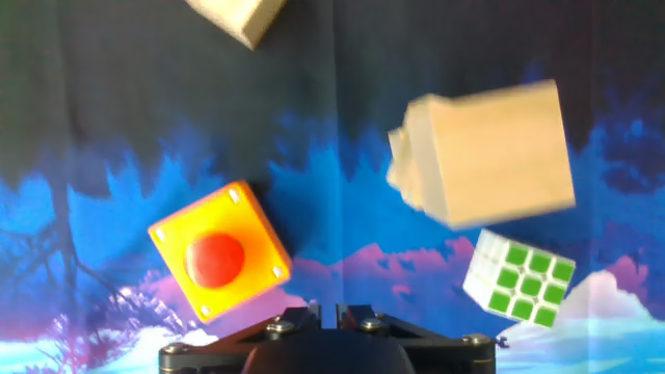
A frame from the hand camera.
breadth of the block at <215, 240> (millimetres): 76
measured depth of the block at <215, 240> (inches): 12.2
